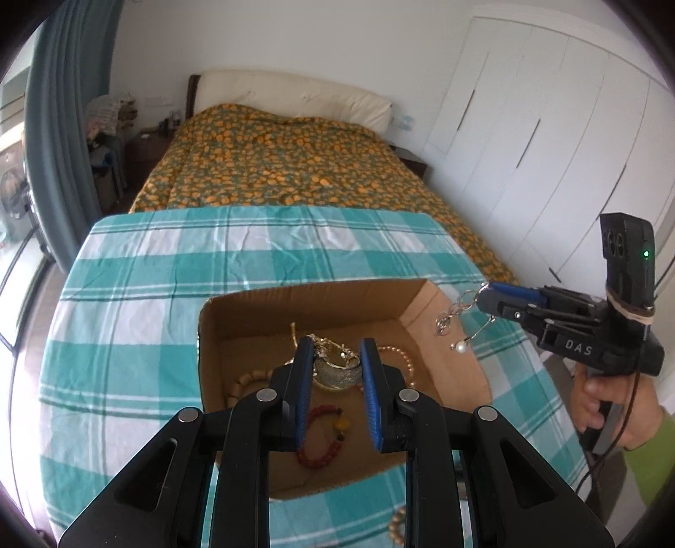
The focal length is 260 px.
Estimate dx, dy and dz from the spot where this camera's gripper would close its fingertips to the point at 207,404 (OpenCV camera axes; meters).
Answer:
(-0.105, 0.068, 0.049)

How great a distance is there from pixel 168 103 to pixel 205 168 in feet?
3.519

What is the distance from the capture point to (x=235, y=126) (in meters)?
1.436

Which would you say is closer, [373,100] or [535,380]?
[535,380]

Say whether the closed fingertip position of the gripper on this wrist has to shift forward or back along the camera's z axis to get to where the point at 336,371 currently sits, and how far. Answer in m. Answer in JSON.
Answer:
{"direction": "back", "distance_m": 0.019}

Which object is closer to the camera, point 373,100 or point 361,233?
point 361,233

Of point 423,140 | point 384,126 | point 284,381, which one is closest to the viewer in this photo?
point 284,381

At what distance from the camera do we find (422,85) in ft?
6.267

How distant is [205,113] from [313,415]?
6.416 feet

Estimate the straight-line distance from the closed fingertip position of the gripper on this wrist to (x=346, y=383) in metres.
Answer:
0.022

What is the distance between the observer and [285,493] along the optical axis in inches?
5.77

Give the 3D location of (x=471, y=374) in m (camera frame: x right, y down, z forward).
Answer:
(0.166, 0.117, 0.272)

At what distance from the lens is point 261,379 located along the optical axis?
0.270m

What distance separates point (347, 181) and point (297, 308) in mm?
1252

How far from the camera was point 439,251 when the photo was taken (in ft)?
1.912

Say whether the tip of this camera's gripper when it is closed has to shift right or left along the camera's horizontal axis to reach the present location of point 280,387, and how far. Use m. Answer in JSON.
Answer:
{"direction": "left", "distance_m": 0.019}

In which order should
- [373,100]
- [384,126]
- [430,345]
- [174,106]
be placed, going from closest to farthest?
1. [430,345]
2. [174,106]
3. [373,100]
4. [384,126]

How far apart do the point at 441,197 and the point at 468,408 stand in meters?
2.481

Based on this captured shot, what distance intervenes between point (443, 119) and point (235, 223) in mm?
2615

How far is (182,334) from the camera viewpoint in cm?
28.9

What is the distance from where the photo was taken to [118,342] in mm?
246

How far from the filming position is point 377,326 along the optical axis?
37.6 cm

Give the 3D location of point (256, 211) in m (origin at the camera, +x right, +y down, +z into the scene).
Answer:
(-0.163, -0.141, 0.513)

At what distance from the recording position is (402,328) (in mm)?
385

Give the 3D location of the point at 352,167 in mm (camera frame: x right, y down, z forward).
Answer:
(109, -724, 1584)

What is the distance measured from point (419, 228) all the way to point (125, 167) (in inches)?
85.80
